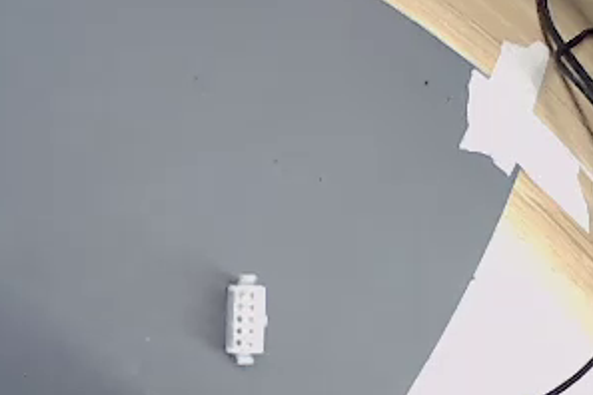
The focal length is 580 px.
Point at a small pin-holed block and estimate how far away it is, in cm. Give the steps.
Pixel: (246, 318)
Endpoints: (244, 366), (248, 274)
Span in pixels = √((248 − 244)² + (366 − 274)²) = 92 px
Real span ≈ 3.2 cm
Depth = focal length × real span ÷ span in pixels = 580 × 3.2 ÷ 92 = 20.2 cm
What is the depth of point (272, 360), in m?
0.21
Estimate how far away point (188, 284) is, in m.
0.21
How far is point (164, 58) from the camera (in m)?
0.22
